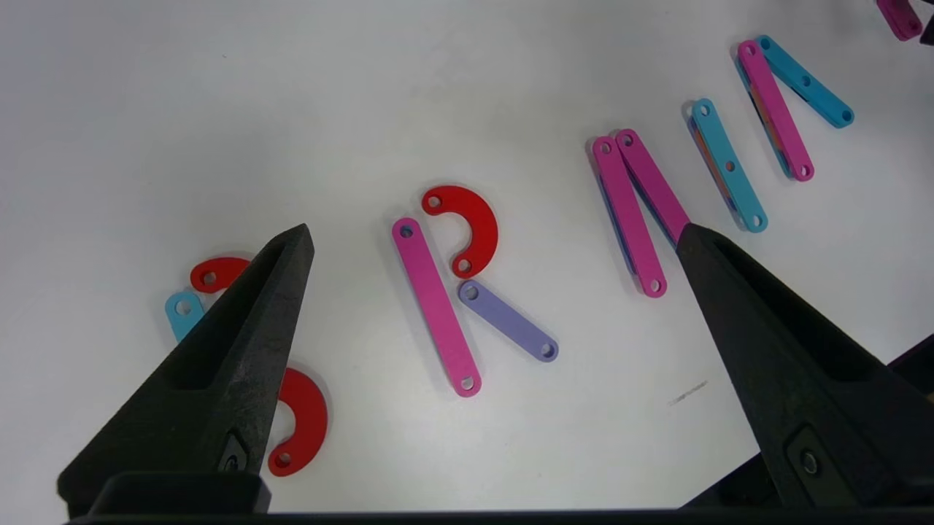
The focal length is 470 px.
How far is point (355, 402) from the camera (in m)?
0.321
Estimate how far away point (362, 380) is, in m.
0.323
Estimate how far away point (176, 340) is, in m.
0.303
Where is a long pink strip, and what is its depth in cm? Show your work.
Position in the image: (767, 97)
Edges: (742, 42), (804, 181)
Span in pixels = √((804 − 742)² + (181 − 42)²) = 152 px
Physical span ≈ 12.8 cm
Distance = focal length × physical span / span in pixels = 470 × 12.8 / 152 = 39.6 cm
